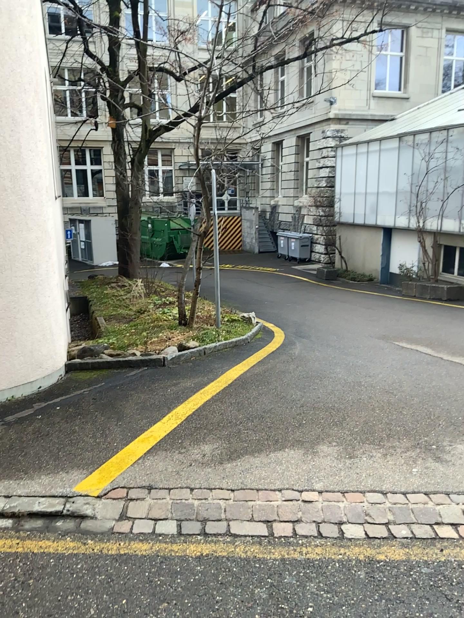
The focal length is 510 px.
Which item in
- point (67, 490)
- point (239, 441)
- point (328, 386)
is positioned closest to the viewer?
point (67, 490)

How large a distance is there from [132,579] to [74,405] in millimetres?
2022

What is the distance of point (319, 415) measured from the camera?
12.9 feet

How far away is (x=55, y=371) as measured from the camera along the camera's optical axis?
181 inches

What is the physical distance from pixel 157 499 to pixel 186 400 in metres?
1.50

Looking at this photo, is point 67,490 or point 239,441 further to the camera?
point 239,441

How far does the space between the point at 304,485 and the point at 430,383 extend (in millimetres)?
2387

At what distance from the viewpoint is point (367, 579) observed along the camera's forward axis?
2191 millimetres

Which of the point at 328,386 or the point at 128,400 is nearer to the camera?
the point at 128,400

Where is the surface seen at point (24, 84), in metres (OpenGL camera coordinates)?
(-1.70, 1.80, -4.23)

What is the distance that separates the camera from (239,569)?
2234 millimetres

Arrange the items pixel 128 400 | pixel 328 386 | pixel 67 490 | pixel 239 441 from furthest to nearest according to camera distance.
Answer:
pixel 328 386
pixel 128 400
pixel 239 441
pixel 67 490

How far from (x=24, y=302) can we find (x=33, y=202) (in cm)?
86

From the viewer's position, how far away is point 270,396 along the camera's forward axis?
4.38 meters

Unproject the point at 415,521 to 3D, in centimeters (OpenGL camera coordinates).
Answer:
(92, -109, -255)

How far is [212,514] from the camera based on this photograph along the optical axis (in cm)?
260

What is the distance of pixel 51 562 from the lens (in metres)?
2.27

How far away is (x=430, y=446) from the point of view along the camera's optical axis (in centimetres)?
338

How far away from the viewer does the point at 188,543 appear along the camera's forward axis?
240cm

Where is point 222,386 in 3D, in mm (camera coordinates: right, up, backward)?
(-77, -749, -4578)

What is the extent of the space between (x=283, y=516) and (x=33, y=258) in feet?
9.69

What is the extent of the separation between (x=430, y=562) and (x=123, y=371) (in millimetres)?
3325
